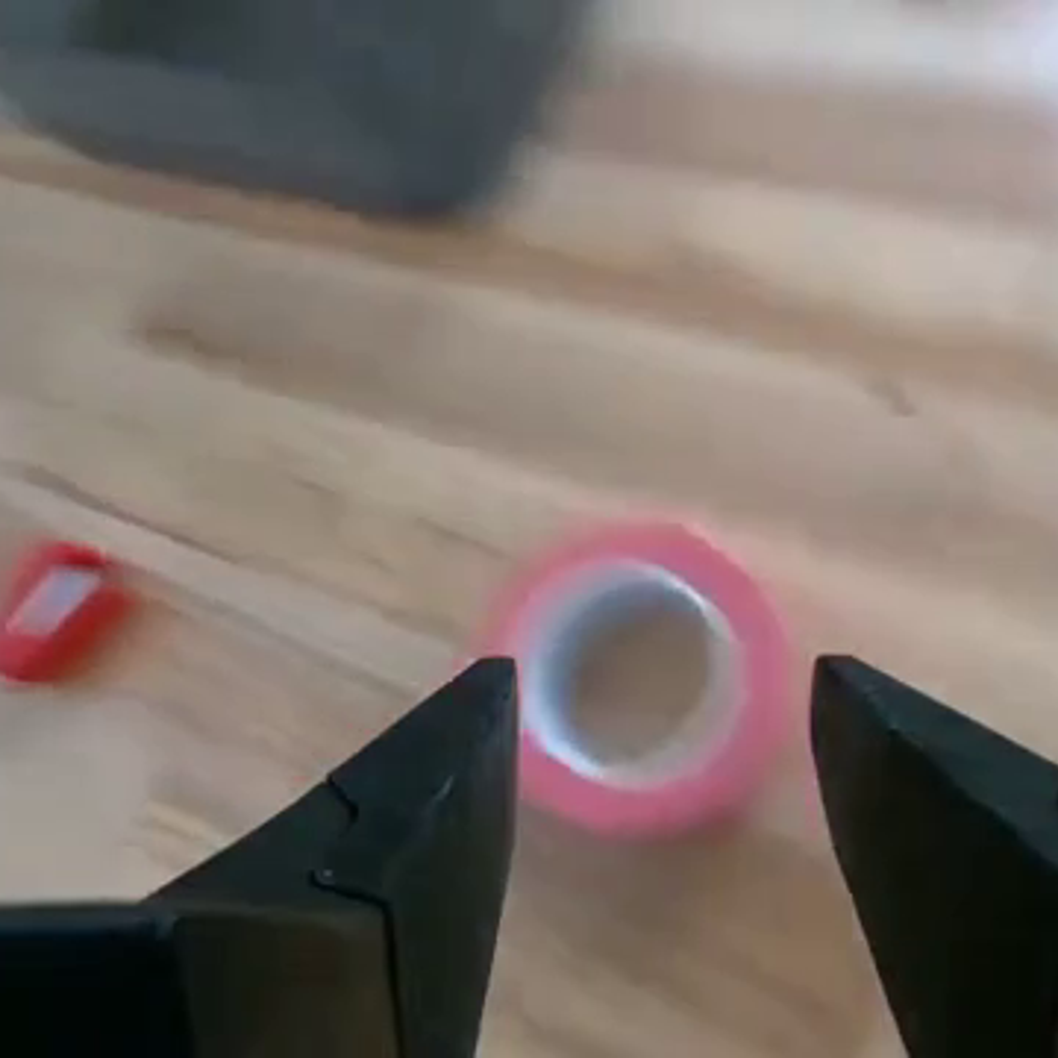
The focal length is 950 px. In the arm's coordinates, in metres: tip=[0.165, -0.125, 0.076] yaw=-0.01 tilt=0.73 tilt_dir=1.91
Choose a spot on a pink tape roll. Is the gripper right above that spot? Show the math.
Pink tape roll: pixel (624, 568)
Where the gripper would land: (759, 749)
Gap right in the picture ≈ -0.025 m
Gap up in the picture ≈ 0.037 m
Picture right, in the arm's axes = (cos(yaw), sin(yaw)) = (cos(-0.01), sin(-0.01)) = (1.000, -0.010)
Picture up, in the arm's axes = (-sin(yaw), cos(yaw)) = (0.010, 1.000)
Move = gap right · picture right + gap up · picture up = -0.025 · (1.000, -0.010) + 0.037 · (0.010, 1.000) = (-0.025, 0.037) m
Target = tip + move = (0.165, -0.125) + (-0.025, 0.037) = (0.140, -0.088) m
Length of the move = √((-0.025)² + 0.037²) = 0.045 m
Lined up (within 0.02 m)? 0.045 ≥ 0.02, so no
